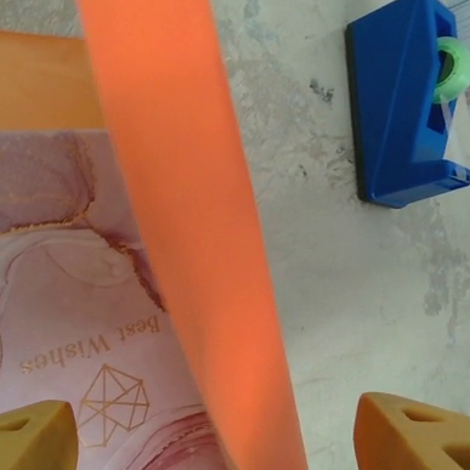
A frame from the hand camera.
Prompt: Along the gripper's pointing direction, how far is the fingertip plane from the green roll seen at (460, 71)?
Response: Approx. 29.9 centimeters.

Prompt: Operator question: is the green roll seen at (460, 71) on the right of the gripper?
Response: Yes

